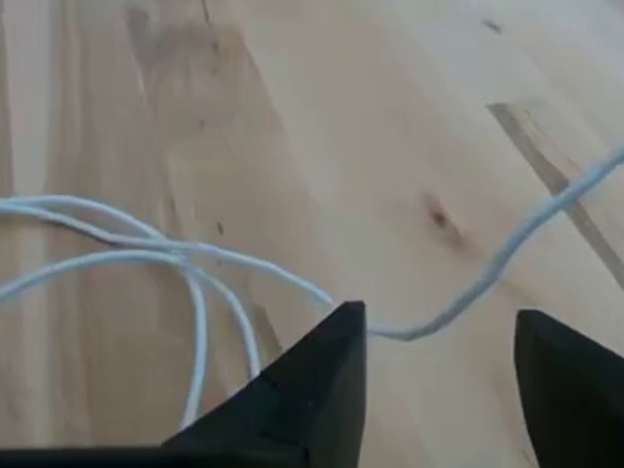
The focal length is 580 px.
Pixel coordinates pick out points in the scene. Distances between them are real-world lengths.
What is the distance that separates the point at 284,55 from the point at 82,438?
0.547ft

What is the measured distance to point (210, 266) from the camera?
6.89 inches

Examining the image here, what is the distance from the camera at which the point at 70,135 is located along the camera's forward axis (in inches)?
8.01

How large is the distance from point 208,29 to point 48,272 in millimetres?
131

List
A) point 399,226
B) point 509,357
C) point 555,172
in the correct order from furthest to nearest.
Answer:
1. point 555,172
2. point 399,226
3. point 509,357

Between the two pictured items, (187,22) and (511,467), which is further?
(187,22)

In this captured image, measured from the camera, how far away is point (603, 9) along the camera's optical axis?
0.31 meters

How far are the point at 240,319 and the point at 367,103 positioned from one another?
111mm

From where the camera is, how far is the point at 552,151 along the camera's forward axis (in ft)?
0.74

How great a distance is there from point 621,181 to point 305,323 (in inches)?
5.73

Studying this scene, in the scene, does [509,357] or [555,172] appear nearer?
[509,357]

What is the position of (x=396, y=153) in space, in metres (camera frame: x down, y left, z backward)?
(-0.031, -0.032, -0.215)

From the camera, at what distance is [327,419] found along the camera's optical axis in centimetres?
6.7

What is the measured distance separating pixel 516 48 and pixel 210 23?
0.14 metres

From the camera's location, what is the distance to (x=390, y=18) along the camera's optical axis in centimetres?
27.6

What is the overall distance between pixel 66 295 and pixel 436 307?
104 mm

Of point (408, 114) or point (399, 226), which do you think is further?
point (408, 114)

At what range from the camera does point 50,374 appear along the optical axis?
151mm

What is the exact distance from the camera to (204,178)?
0.20 m

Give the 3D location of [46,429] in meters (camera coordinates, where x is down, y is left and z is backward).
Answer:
(0.045, 0.061, -0.142)

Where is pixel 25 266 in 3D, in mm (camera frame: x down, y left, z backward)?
(9, 78, -170)

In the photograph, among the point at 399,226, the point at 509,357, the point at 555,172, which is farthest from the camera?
the point at 555,172

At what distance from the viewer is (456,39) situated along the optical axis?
271mm
